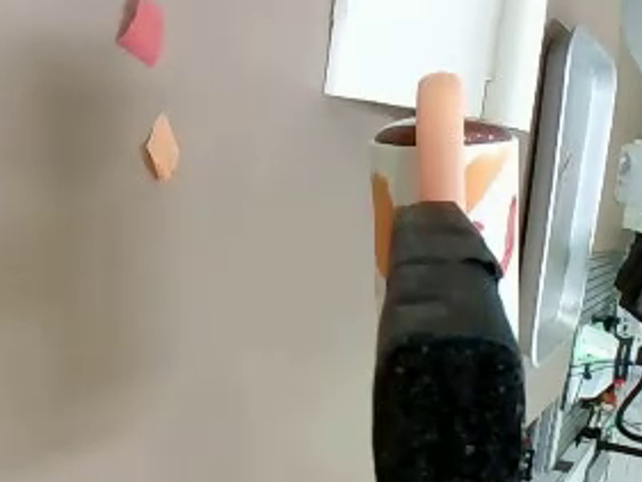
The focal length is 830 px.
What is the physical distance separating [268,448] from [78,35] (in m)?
0.240

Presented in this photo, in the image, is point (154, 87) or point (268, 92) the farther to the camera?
point (268, 92)

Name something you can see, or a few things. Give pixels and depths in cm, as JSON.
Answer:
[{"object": "roller handle", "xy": [444, 426], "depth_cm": 9.3}, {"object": "scraps", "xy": [138, 30], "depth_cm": 28.5}]

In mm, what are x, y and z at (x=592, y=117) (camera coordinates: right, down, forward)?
(346, -164, 1023)

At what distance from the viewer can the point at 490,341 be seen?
93 millimetres

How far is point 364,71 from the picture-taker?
409 millimetres

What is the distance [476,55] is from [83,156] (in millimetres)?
227

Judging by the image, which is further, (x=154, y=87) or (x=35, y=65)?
(x=154, y=87)

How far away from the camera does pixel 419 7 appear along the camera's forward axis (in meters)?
0.411

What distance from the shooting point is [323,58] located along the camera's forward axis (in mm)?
404

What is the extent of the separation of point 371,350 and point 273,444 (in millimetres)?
115

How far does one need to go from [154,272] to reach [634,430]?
9.289 ft

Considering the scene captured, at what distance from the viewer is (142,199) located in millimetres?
304

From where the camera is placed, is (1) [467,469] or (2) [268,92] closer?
(1) [467,469]

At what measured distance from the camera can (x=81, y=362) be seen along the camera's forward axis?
11.25 inches

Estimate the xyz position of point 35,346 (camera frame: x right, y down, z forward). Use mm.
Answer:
(-96, 33, 265)

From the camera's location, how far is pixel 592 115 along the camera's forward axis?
1022mm

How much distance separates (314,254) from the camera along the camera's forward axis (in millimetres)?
429
